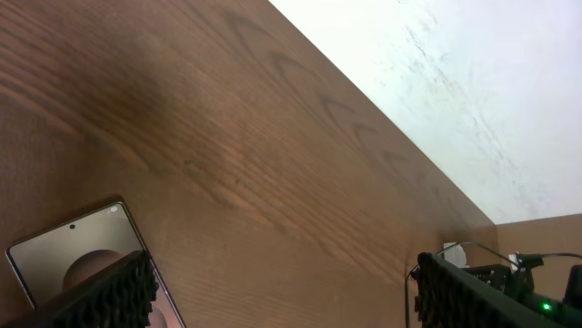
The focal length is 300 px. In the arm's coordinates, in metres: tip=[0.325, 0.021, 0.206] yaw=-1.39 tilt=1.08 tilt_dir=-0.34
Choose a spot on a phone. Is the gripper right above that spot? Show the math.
Phone: at (55, 259)
Where the gripper would land: (113, 282)
Error right in the picture ≈ -0.043 m
Error up in the picture ≈ 0.014 m
Picture right, in the arm's axes = (cos(yaw), sin(yaw)) = (cos(-1.39), sin(-1.39)) = (0.180, -0.984)
Picture up, in the arm's axes = (-sin(yaw), cos(yaw)) = (0.984, 0.180)
Move = error right × picture right + error up × picture up = -0.043 × (0.180, -0.984) + 0.014 × (0.984, 0.180) = (0.006, 0.045) m
Target = tip + move = (0.325, 0.021) + (0.006, 0.045) = (0.331, 0.066) m
Distance to move = √(0.006² + 0.045²) = 0.045 m
Lined up (within 0.02 m)? 0.045 ≥ 0.02, so no
